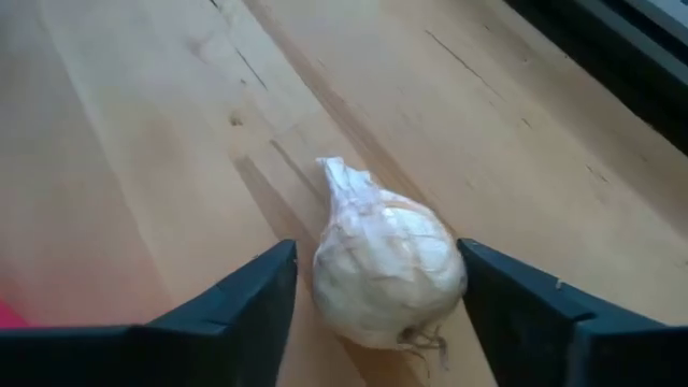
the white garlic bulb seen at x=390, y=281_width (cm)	3.8
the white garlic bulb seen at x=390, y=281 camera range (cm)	8.3
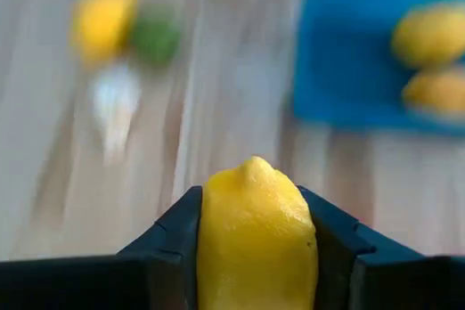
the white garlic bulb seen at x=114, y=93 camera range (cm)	23.6
